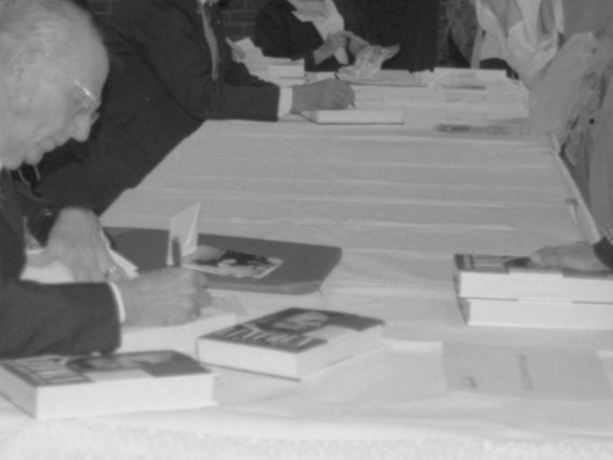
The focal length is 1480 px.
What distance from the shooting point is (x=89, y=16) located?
213 centimetres

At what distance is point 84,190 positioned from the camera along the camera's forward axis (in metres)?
4.05

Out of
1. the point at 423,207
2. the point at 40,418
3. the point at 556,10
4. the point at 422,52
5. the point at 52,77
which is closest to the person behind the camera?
the point at 40,418

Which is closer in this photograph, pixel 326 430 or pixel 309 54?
pixel 326 430

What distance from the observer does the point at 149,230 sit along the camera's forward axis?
2.52m

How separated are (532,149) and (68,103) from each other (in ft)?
6.14

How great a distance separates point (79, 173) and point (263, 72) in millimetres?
1310

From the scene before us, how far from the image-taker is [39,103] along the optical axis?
6.45ft

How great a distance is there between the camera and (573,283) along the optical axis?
6.65 feet

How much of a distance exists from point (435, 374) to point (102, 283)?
1.42 feet

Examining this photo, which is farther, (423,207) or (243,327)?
(423,207)

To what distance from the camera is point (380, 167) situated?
3.34 meters

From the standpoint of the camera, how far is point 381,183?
124 inches

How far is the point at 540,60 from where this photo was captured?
4.27 metres

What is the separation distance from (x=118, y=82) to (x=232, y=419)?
2.53 meters

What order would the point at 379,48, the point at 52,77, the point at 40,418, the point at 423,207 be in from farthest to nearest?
the point at 379,48 → the point at 423,207 → the point at 52,77 → the point at 40,418

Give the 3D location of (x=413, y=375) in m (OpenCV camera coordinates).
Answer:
(0.13, 0.18, 1.81)

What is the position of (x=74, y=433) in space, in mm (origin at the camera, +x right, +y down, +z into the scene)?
(-250, 218, 1587)

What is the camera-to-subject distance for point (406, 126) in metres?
3.99

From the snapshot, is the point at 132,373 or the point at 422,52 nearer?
the point at 132,373

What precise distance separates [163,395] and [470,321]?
57 cm

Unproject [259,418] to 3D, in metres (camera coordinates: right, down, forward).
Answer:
(-0.05, 0.21, 1.62)

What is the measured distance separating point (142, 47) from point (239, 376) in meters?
2.36
